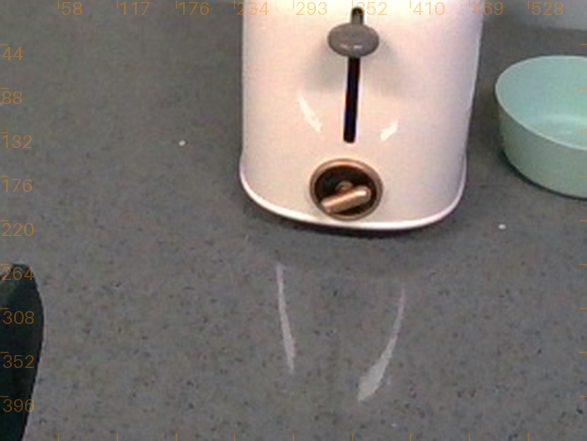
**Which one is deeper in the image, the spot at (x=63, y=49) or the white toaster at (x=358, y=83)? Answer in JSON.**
{"result": "spot at (x=63, y=49)"}

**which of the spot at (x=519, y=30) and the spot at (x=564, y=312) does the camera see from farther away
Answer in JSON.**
{"result": "spot at (x=519, y=30)"}

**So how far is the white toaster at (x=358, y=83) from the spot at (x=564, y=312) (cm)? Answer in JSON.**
{"result_cm": 16.3}

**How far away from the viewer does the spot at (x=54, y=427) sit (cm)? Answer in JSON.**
{"result_cm": 38.2}

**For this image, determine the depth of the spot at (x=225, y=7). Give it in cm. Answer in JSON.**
{"result_cm": 75.2}

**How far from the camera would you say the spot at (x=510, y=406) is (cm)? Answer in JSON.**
{"result_cm": 39.5}

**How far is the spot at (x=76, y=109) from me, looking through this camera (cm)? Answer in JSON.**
{"result_cm": 60.2}

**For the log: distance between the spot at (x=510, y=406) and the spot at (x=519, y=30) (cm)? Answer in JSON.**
{"result_cm": 43.5}

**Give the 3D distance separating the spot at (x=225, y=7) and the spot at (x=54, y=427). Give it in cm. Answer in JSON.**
{"result_cm": 47.1}

